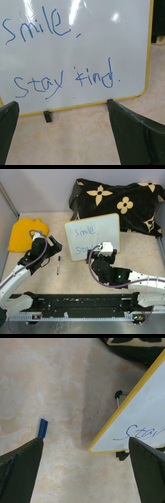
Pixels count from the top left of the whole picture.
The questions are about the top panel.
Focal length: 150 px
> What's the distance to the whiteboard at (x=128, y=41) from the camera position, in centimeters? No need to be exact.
31 cm
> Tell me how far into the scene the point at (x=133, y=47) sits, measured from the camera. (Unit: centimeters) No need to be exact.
32 cm
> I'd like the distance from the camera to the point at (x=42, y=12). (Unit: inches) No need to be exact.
11 in
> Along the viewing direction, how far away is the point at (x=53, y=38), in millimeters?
290 mm
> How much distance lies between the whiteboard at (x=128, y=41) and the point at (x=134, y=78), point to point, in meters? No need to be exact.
0.09 m
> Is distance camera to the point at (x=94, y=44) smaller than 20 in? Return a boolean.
True
